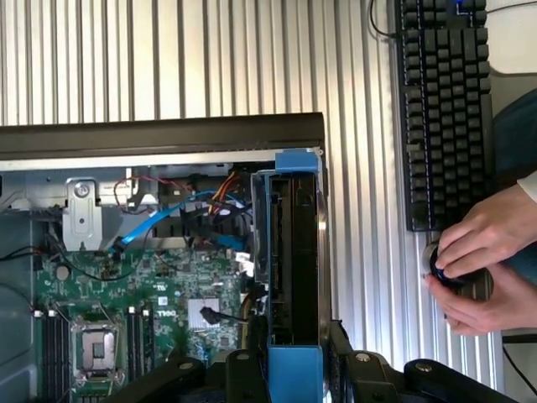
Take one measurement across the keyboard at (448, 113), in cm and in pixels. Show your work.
Physical size ≈ 12.3 cm
Endpoints: (401, 116), (491, 111)
Apparent size = √((491 - 401)² + (116 - 111)²) = 90 px
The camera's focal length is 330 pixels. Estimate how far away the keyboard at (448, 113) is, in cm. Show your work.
Depth = focal length · physical size / apparent size = 330 · 12.3 / 90 = 45.1 cm
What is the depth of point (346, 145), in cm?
50.1
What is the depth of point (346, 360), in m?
0.102
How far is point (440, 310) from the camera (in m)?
0.490
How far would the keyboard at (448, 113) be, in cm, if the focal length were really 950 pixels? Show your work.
Depth = focal length · physical size / apparent size = 950 · 12.3 / 90 = 129.8 cm
